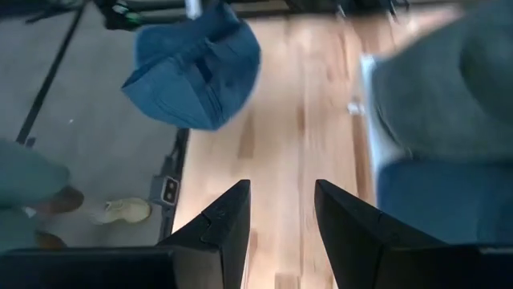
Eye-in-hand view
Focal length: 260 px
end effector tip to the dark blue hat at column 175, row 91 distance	31 cm
